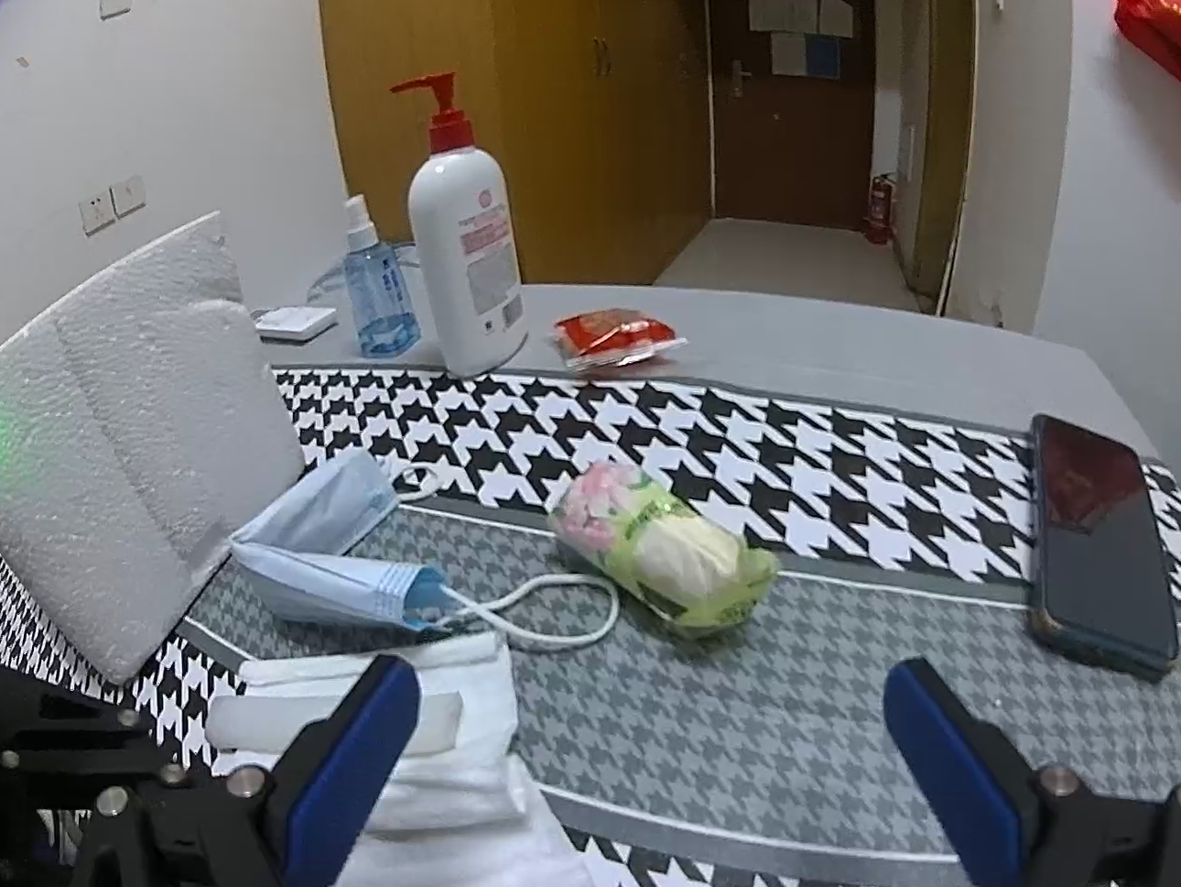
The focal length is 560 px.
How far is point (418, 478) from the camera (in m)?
0.276
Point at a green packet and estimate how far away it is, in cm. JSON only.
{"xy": [697, 576], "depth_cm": 17.2}
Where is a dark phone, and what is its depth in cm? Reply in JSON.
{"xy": [1104, 601], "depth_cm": 17.1}
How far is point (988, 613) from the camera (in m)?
0.190
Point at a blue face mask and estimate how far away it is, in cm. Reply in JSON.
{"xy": [320, 588], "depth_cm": 16.7}
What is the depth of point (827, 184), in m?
3.112
